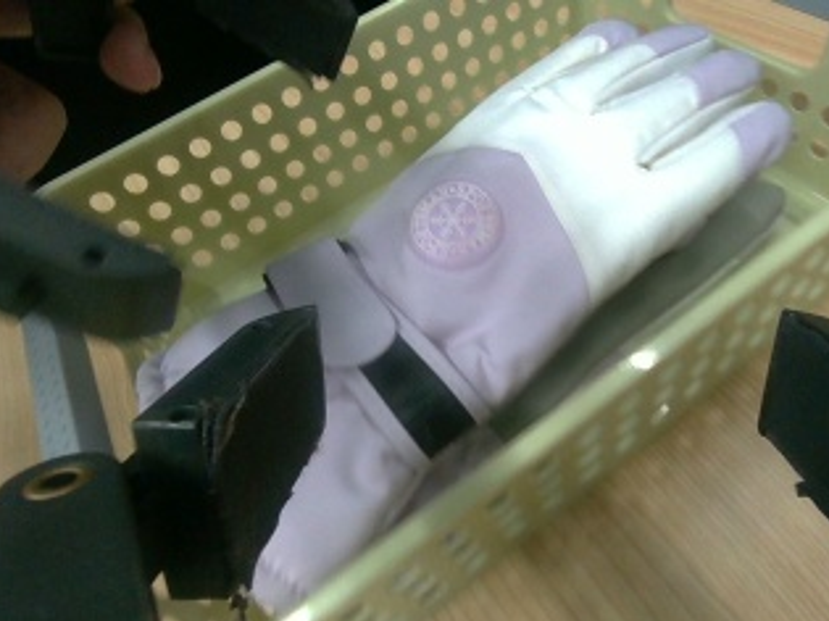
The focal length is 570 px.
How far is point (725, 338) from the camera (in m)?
0.169
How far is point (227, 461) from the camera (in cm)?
6.6
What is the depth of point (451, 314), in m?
0.164
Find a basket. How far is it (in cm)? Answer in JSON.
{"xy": [248, 177], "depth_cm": 25.3}
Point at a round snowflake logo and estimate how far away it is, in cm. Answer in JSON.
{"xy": [456, 217], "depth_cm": 17.2}
